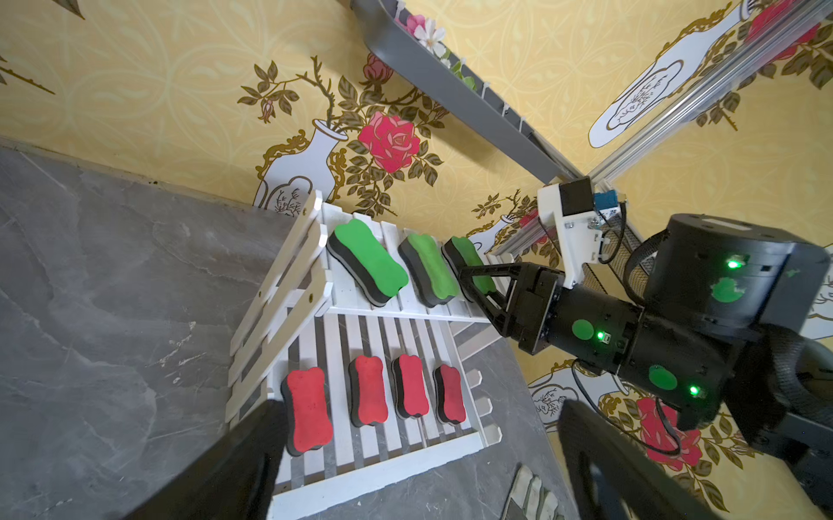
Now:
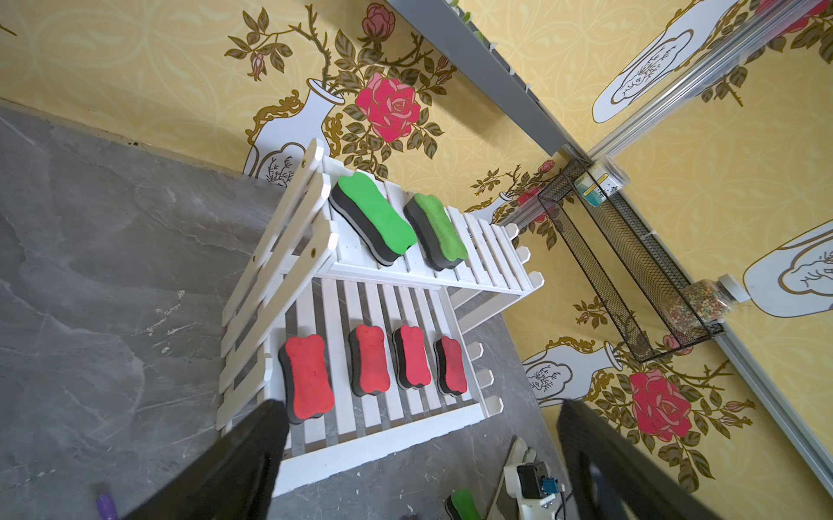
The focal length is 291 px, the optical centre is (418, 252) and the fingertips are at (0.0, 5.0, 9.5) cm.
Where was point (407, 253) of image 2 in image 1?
[400, 292]
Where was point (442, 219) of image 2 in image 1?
[435, 258]
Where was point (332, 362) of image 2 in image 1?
[332, 393]
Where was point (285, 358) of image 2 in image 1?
[287, 391]
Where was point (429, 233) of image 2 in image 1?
[421, 272]
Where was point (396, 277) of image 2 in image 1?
[389, 316]
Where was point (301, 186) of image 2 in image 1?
[303, 230]
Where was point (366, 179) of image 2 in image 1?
[362, 224]
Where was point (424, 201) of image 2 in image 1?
[417, 241]
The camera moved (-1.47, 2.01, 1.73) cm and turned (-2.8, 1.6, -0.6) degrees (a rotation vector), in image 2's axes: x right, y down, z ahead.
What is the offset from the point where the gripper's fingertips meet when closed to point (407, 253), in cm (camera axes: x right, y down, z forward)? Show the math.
Match in image 1: (400, 292)
Lens distortion: small, but non-square pixels can throw off triangulation
Depth by eye ≈ 25.0 cm
Right of the camera = (x - centre x) * depth / focal length = (407 - 418) * 25.0 / 291 = -0.9 cm
Down from the camera = (y - centre y) * depth / focal length = (253 - 252) * 25.0 / 291 = 0.1 cm
From the fingertips = (right, down, depth) - fingertips = (-0.9, 0.1, 25.0) - (0.0, 5.0, 9.5) = (-0.9, -4.9, 15.5) cm
Between the fingers? no
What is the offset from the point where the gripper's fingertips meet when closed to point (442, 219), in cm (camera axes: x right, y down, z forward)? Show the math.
Match in image 1: (435, 258)
Lens distortion: small, but non-square pixels can throw off triangulation
Depth by eye ≈ 27.5 cm
Right of the camera ≈ 2.3 cm
Down from the camera ≈ -2.9 cm
From the fingertips = (right, down, depth) - fingertips = (2.3, -2.9, 27.5) - (0.0, 5.0, 9.5) = (2.3, -7.9, 18.0) cm
Between the fingers? no
